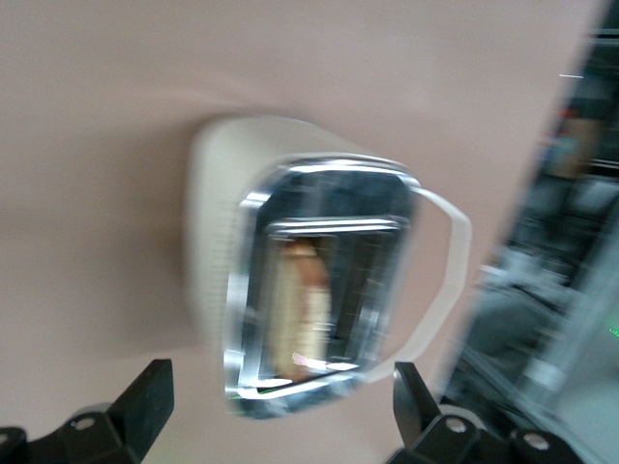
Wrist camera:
distance from the toaster at 309,272 to the bread at 298,309 is roughly 1.3 inches
The estimated distance from the spot at 191,444 to the spot at 175,167 is 17.2 inches.
Taking depth into account, the spot at 33,180 and the spot at 227,28 are 8.9 inches apart.
Ranking the spot at 191,444 and the bread at 298,309 by depth, the farther comes out as the spot at 191,444.
The image puts the toaster at 309,272 at a depth of 10.9 inches.
Seen from the camera, of the spot at 20,379 and the spot at 33,180 the further one is the spot at 20,379.
The estimated depth of the spot at 175,167 from the camera is 15.2 inches.
